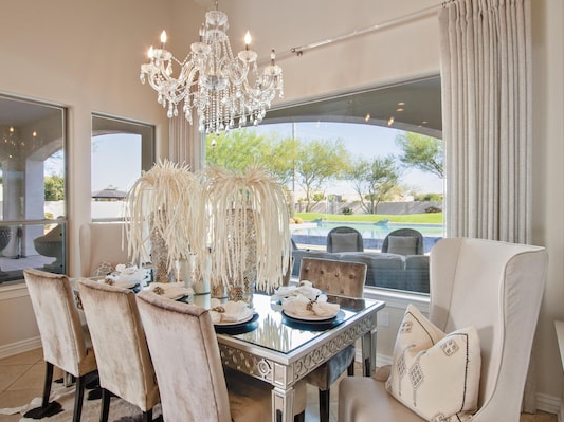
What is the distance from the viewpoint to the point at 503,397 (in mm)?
1276

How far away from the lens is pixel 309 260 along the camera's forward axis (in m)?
2.76

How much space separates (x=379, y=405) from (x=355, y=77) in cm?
274

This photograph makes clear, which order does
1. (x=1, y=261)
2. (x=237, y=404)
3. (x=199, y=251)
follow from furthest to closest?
(x=1, y=261), (x=199, y=251), (x=237, y=404)

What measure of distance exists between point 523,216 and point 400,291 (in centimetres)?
117

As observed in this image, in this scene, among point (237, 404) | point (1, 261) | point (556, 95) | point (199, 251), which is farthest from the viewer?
point (1, 261)

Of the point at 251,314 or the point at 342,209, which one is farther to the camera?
the point at 342,209

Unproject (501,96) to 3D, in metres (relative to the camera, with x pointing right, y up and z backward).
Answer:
(1.49, 0.78, -2.46)

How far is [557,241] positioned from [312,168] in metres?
2.14

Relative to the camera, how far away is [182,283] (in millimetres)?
2166

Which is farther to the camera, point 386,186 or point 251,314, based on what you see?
point 386,186

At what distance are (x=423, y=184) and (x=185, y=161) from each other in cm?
293

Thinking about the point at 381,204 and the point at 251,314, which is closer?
the point at 251,314

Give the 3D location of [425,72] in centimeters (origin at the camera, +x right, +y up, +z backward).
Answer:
(117, 113, -293)

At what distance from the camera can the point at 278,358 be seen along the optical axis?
4.60ft

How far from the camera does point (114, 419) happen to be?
2174 millimetres

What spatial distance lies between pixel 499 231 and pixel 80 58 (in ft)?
14.0

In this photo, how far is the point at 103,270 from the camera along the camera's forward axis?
2971 mm

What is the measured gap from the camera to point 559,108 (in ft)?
7.82

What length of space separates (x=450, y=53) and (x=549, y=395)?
246cm

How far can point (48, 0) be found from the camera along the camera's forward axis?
3.47 m

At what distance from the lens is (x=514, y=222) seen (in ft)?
7.94

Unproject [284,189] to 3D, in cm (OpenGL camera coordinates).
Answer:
(1, 12, -193)
